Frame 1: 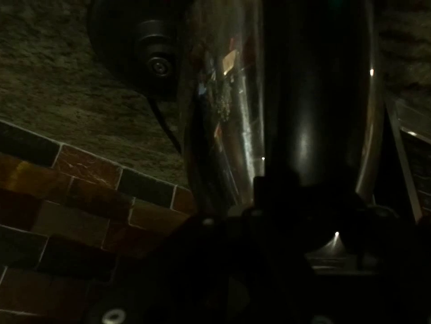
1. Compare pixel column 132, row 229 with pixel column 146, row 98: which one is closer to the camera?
pixel column 146, row 98
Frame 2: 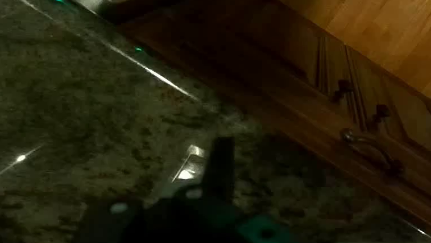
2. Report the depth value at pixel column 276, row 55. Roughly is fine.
68 cm
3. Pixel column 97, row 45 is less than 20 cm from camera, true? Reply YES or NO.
NO
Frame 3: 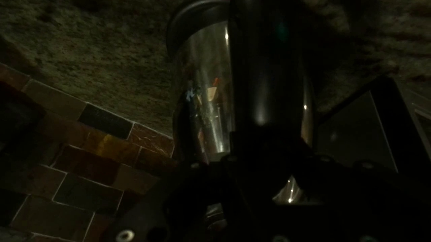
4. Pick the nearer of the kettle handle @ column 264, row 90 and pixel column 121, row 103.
the kettle handle @ column 264, row 90
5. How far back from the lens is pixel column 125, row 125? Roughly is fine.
51 cm
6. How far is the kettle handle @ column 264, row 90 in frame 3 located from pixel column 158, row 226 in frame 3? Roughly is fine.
11 cm
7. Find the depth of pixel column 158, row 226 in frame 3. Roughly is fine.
8 cm
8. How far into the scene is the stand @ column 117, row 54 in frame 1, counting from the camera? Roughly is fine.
35 cm
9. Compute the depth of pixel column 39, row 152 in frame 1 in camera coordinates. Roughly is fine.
51 cm
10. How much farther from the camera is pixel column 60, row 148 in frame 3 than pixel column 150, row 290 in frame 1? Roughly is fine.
34 cm
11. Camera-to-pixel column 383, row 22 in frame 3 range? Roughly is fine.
29 cm
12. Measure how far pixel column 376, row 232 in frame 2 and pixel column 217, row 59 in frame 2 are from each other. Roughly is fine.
27 cm
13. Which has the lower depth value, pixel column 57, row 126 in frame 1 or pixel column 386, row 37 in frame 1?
pixel column 386, row 37 in frame 1
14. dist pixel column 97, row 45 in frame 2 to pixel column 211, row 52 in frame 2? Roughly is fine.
17 cm
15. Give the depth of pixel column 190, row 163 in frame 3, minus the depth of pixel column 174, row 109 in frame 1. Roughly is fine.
-32 cm
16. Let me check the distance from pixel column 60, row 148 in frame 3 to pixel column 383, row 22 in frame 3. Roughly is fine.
51 cm
